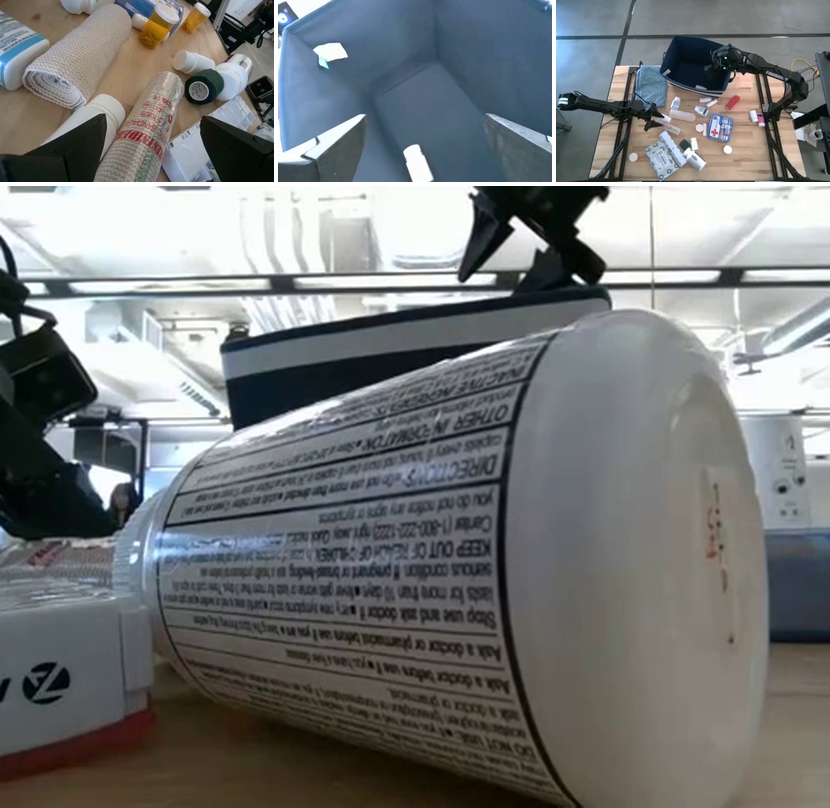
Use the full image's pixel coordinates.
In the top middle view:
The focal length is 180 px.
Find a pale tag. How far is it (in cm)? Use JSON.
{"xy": [330, 52], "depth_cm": 29.5}
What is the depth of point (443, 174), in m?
0.34
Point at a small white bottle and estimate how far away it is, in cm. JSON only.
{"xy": [418, 165], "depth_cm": 34.9}
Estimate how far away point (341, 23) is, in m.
0.28
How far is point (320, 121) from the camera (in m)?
0.22
